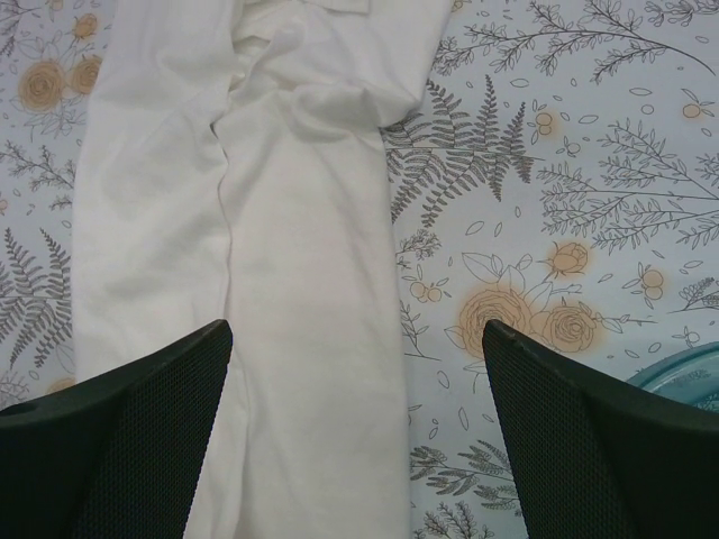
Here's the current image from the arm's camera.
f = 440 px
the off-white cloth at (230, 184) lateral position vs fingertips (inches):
left by 3
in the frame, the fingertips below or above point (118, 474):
above
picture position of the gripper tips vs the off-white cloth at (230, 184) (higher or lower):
lower
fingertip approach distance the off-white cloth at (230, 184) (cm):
15
